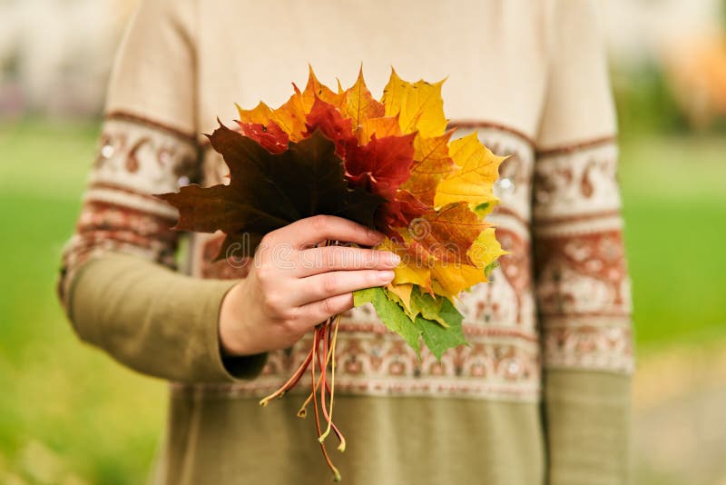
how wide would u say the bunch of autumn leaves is Around 22.7 centimeters, I'd say.
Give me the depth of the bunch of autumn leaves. I'd estimate 73.7 centimeters.
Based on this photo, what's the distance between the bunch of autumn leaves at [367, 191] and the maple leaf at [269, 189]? Around 7.4 centimeters, point to point.
